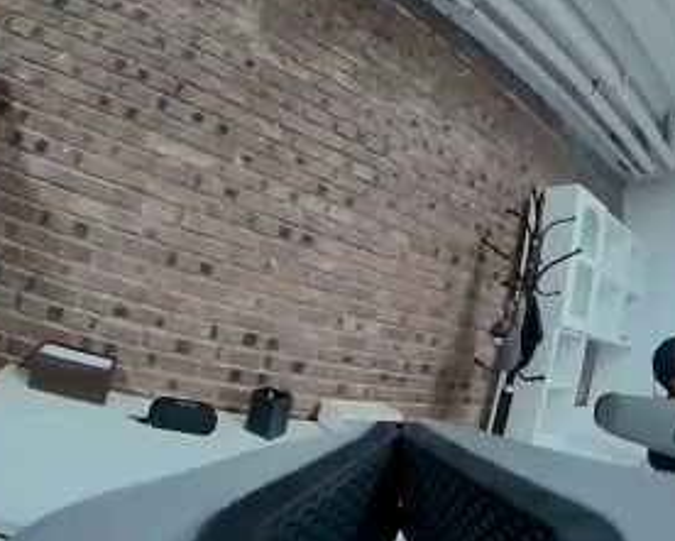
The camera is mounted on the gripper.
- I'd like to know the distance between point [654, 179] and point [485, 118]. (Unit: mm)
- 1631 millimeters
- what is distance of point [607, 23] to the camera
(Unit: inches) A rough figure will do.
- 56 inches
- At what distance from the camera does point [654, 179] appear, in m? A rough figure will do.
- 2.03 meters
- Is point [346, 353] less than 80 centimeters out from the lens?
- nope
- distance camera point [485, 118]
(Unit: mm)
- 1576 millimeters
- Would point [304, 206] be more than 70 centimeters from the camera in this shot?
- yep
